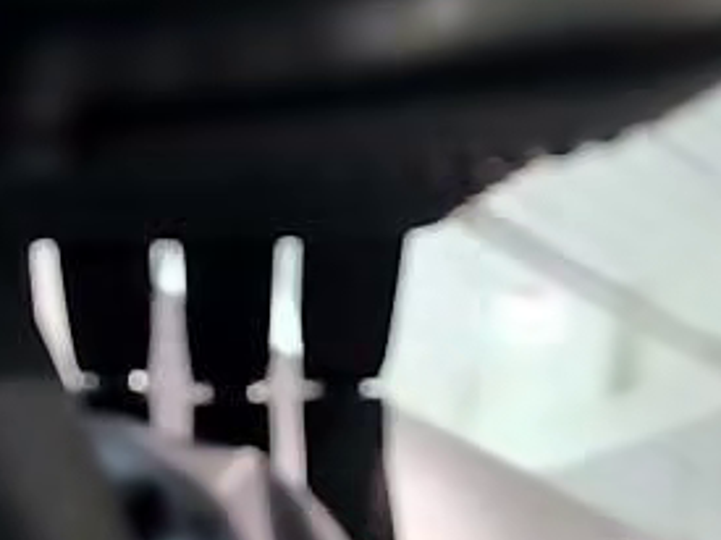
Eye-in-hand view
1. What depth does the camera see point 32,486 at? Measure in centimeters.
approximately 6.9 centimeters
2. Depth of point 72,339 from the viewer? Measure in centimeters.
approximately 14.9 centimeters
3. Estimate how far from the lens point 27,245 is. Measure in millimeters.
approximately 74 millimeters
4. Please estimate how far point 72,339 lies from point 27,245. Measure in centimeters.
approximately 8.1 centimeters
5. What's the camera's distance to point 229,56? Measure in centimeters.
approximately 6.4 centimeters
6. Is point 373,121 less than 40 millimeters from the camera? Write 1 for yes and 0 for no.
0
